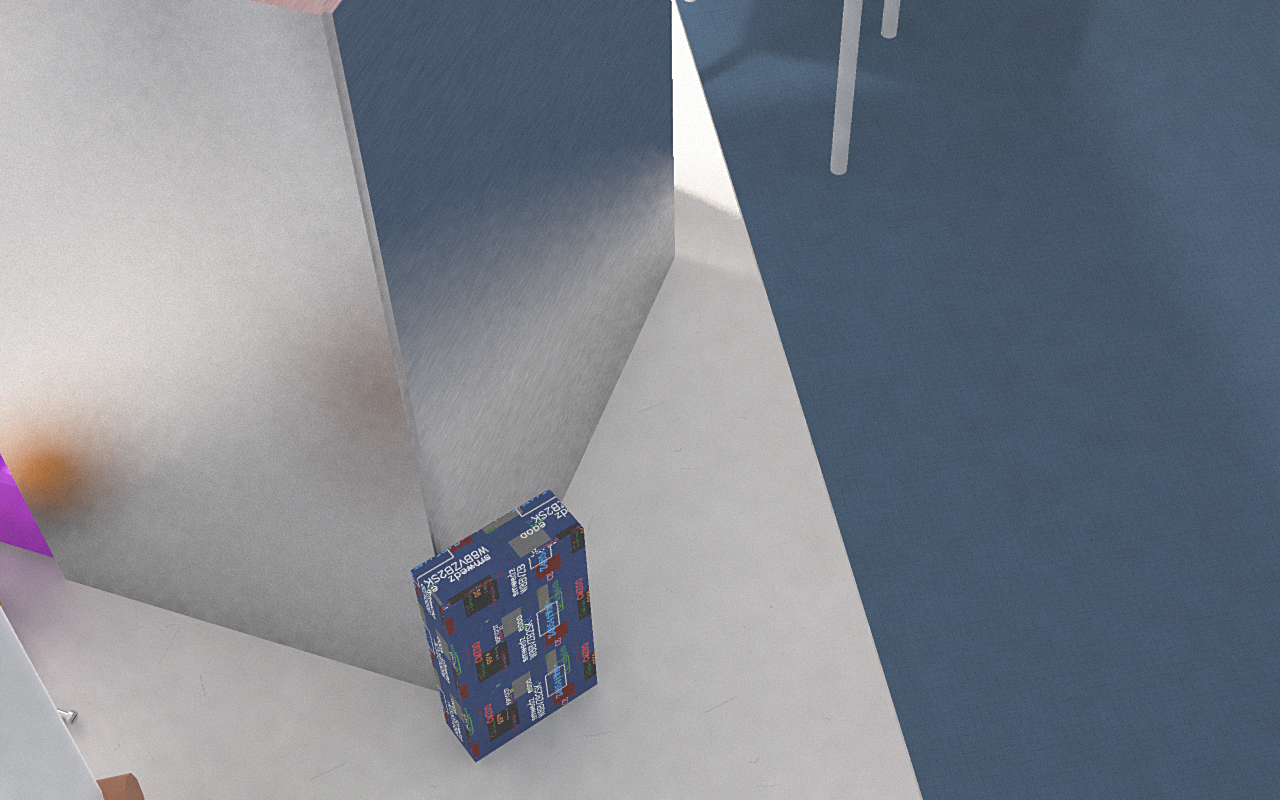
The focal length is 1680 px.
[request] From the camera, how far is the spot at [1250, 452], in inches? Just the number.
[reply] 96.0
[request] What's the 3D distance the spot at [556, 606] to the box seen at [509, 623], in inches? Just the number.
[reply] 1.4
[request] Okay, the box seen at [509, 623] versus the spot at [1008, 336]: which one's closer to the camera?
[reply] box seen at [509, 623]
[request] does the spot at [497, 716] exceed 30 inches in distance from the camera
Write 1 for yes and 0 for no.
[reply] 1
